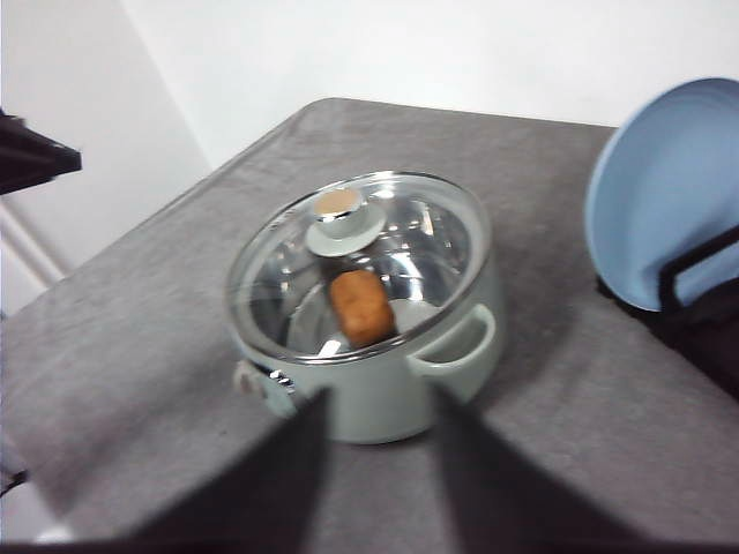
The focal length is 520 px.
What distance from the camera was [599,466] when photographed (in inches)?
16.05

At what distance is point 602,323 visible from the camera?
0.503 m

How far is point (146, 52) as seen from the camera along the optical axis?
1.429 m

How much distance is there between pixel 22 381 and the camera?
668 mm

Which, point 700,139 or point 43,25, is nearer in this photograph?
point 700,139

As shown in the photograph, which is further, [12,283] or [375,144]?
[12,283]

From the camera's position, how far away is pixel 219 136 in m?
1.511

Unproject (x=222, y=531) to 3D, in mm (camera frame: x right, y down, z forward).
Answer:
(-21, 34, 69)

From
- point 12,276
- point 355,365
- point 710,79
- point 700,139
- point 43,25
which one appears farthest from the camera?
point 12,276

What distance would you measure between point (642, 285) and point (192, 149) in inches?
57.36

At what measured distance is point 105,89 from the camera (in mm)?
1381

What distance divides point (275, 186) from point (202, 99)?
733 millimetres

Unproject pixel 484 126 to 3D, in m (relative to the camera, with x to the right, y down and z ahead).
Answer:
(0.167, -0.237, 0.834)

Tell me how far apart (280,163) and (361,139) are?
0.499ft

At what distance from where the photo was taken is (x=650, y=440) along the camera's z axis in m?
0.413

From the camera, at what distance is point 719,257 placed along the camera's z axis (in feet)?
1.561

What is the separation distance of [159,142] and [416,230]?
1258 mm

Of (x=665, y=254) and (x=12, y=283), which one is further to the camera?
(x=12, y=283)

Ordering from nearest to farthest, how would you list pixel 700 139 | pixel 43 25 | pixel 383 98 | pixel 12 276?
pixel 700 139, pixel 383 98, pixel 43 25, pixel 12 276

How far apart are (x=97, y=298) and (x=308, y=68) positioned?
2.032 ft

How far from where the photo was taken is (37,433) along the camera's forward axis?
0.595 meters

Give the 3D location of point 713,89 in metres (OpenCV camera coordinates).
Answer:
(0.274, -0.153, 0.430)

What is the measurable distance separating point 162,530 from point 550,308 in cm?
50.1
